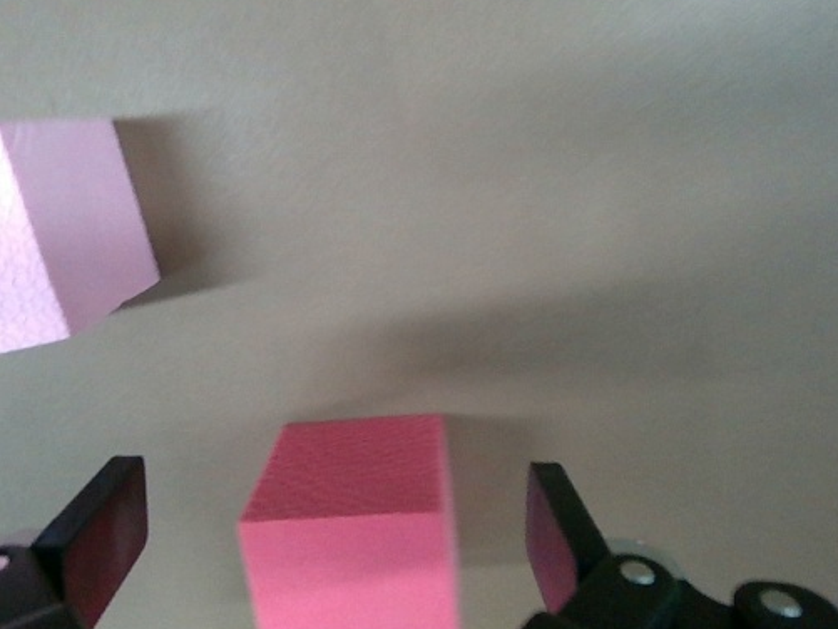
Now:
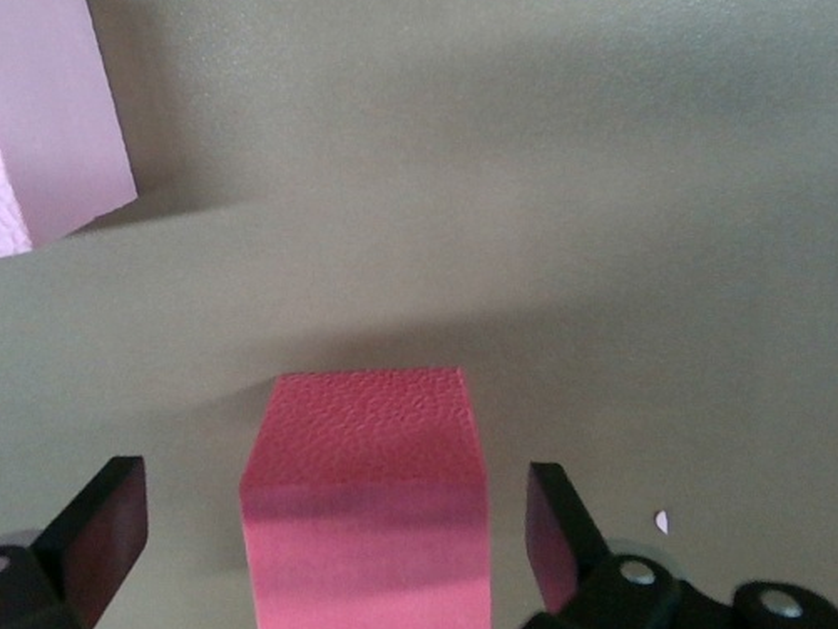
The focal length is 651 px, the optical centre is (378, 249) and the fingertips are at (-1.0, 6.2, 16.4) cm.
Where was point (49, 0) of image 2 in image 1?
[83, 135]
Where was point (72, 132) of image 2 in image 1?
[103, 236]
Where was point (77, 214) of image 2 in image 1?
[108, 302]
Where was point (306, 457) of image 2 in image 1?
[297, 496]
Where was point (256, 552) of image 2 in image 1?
[254, 575]
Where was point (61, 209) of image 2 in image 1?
[94, 300]
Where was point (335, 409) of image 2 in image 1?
[326, 453]
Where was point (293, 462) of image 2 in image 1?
[286, 500]
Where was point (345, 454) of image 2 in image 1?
[327, 493]
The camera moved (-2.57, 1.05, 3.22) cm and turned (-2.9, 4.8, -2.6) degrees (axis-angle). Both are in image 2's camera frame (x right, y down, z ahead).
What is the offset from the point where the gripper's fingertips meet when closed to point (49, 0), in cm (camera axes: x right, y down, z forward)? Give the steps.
In image 1: (83, 135)
Lens distortion: small
Without the rotation = (83, 135) rotated by (2.9, -4.8, 2.6) degrees = (17, 80)
Shift in y = 80 - 0 = 80 px
Pixels from centre = 80 - 249 = -169 px
Depth = (focal length * move down - pixels from centre * move ahead) / shift = (651 * 1.05 - (-169) * 3.22) / 80 = (683.55 - (-544.18)) / 80 = 1227.73 / 80 = 15.3 cm
Right of the camera ≈ -7.8 cm
Down from the camera ≈ -6.0 cm
From the fingertips = (right, down, depth) - fingertips = (-7.8, -6.0, 15.3) - (-1.0, 6.2, 16.4) = (-6.8, -12.2, -1.1) cm
If I closed now, would that point be between the fingertips? no
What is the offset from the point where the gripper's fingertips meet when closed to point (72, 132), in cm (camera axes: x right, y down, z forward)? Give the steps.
In image 1: (103, 236)
Lens distortion: small
Without the rotation = (103, 236) rotated by (2.9, -4.8, 2.6) degrees = (37, 187)
Shift in y = 187 - 132 = 55 px
Pixels from centre = 187 - 249 = -62 px
Depth = (focal length * move down - pixels from centre * move ahead) / shift = (651 * 1.05 - (-62) * 3.22) / 55 = (683.55 - (-199.64)) / 55 = 883.19 / 55 = 16.1 cm
Right of the camera = (x - centre x) * depth / focal length = (72 - 378) * 16.1 / 651 = -7.6 cm
Down from the camera = (y - centre y) * depth / focal length = (132 - 249) * 16.1 / 651 = -2.9 cm
From the fingertips = (right, down, depth) - fingertips = (-7.6, -2.9, 16.1) - (-1.0, 6.2, 16.4) = (-6.6, -9.1, -0.3) cm
If I closed now, would that point be between the fingertips? no
